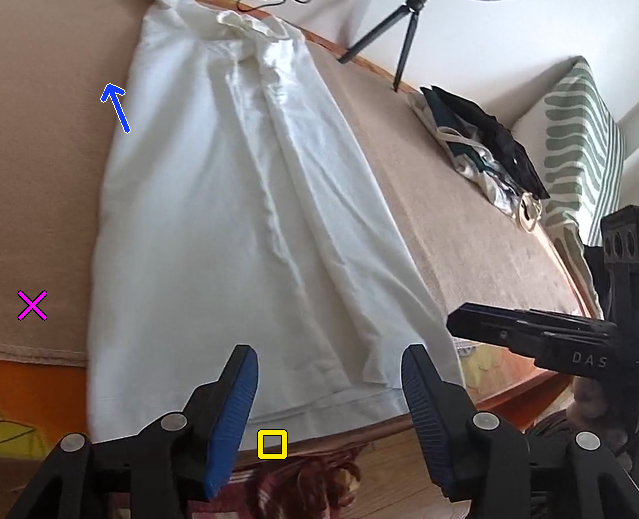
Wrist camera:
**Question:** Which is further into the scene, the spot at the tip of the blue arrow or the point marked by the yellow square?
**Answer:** The spot at the tip of the blue arrow, by depth.

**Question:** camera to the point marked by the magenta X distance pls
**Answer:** Depth: 0.119 m.

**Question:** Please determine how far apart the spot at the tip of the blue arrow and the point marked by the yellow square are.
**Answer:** Straight line: 0.268 m.

